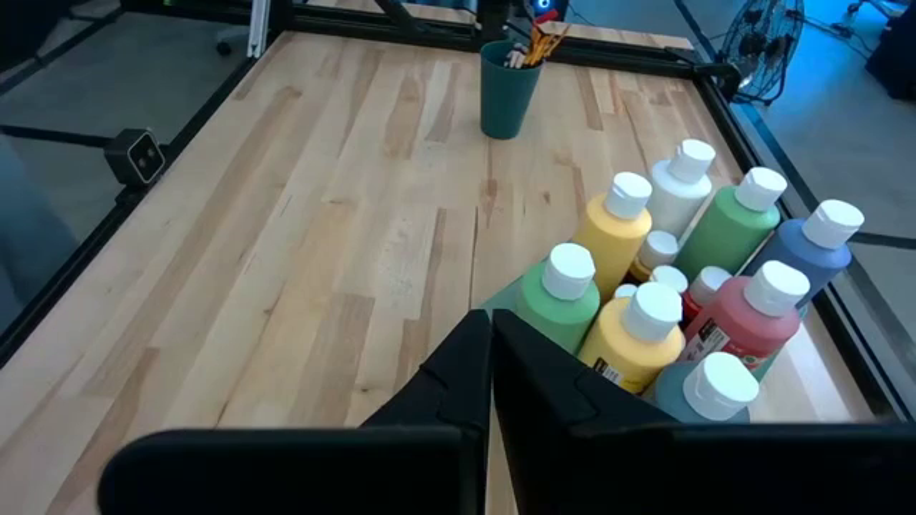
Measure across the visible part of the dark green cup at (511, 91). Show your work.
Physical size ≈ 12.2 cm
Opposite edges: (511, 42), (511, 138)
Size in the image = 138 − 42 = 96 px
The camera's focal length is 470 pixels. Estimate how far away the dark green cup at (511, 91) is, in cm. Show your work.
Distance from the camera = focal length × physical size / size in the image = 470 × 12.2 / 96 = 59.7 cm
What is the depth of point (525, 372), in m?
0.076
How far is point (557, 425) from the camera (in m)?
0.063
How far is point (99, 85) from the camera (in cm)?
210.5
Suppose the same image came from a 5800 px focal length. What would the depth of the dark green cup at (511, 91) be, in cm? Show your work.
Distance from the camera = focal length × physical size / size in the image = 5800 × 12.2 / 96 = 737.1 cm
